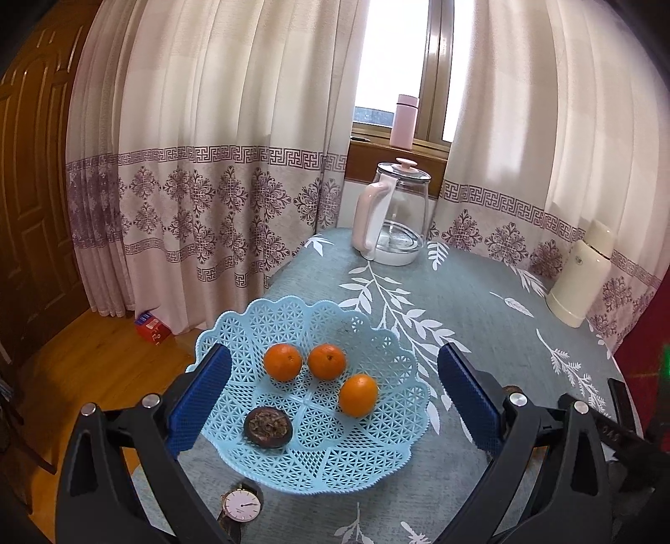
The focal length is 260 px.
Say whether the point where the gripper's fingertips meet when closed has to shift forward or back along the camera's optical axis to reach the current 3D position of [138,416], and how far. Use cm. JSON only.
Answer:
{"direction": "back", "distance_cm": 7.7}

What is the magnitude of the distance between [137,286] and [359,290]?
1.14 m

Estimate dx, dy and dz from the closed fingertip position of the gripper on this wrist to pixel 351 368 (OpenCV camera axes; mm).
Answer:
(22, 73, 150)

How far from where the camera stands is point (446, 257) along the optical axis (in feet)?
1.88

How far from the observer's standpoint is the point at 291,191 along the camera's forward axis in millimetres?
677

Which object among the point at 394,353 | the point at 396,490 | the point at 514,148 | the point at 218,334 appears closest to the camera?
the point at 396,490

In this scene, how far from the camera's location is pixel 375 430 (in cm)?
20.9

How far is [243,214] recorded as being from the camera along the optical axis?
72.0cm

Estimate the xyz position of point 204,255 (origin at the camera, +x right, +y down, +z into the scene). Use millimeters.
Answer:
(-423, -65, 778)

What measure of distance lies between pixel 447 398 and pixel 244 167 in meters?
0.71

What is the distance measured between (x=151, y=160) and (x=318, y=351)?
1030 millimetres

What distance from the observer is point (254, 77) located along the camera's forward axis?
528 mm

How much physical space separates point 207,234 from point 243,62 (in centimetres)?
54.9

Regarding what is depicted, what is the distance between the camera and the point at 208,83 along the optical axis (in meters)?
0.53

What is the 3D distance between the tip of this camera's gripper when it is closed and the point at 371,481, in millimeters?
112

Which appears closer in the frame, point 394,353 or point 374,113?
point 394,353

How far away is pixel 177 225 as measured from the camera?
0.84 m

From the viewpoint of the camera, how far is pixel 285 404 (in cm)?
22.6

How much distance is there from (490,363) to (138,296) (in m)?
1.39

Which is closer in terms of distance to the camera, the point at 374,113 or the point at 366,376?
the point at 366,376

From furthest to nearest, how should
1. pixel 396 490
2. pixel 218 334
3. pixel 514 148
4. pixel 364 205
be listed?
1. pixel 514 148
2. pixel 364 205
3. pixel 218 334
4. pixel 396 490

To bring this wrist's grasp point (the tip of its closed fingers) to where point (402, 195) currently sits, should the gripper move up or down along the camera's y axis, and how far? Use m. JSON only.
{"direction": "up", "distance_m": 0.186}

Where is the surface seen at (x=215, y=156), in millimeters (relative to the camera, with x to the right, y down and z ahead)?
(-348, -351, 651)

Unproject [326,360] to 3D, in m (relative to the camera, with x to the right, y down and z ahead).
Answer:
(-0.006, 0.088, 0.254)

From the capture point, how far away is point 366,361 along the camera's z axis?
28.0 cm

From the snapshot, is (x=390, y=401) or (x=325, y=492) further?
(x=390, y=401)

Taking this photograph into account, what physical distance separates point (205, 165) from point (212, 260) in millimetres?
315
